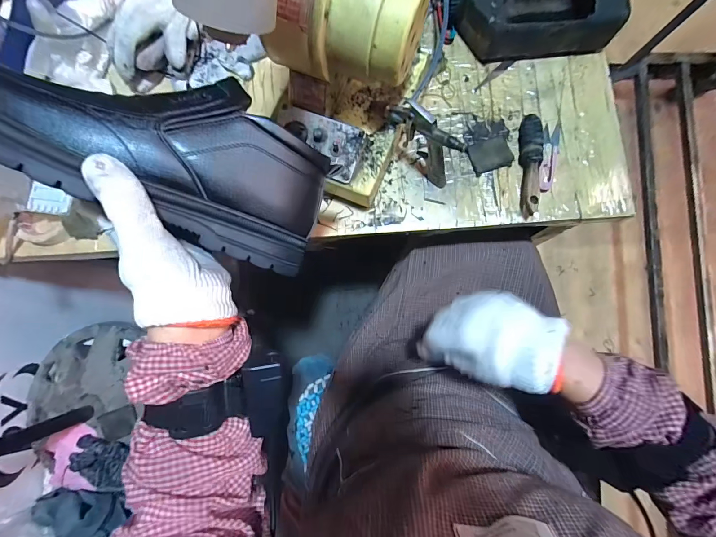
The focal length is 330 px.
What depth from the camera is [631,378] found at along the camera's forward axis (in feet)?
0.87

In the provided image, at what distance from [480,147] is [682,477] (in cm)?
40.2

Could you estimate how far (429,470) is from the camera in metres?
0.24

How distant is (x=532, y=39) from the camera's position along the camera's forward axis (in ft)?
1.48

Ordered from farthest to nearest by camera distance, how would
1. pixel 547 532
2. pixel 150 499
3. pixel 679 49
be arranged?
pixel 679 49 > pixel 150 499 > pixel 547 532

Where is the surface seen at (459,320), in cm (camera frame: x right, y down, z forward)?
(9.9, 5.1, 32.0)

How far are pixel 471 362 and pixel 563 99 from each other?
41.7 centimetres

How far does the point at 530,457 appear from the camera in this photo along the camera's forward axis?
1.084ft

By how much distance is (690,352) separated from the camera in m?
0.85

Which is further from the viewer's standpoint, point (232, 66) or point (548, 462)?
point (232, 66)

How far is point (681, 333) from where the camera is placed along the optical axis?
2.921ft

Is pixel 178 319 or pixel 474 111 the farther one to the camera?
pixel 474 111

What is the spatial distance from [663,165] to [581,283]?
0.43m

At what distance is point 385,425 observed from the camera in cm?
37.1

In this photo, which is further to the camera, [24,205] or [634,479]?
[24,205]

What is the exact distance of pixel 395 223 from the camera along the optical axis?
18.35 inches

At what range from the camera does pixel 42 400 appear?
581 millimetres

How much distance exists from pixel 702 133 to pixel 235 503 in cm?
145.5

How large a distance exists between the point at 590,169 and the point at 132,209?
54.5 cm

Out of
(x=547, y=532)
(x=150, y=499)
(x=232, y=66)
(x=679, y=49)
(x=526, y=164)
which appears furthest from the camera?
(x=679, y=49)

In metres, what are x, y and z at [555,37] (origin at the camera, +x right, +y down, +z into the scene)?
(0.272, -0.317, 0.448)

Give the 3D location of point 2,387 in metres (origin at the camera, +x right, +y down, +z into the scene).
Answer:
(-0.633, 0.211, 0.581)

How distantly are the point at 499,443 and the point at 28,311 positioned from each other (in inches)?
32.74
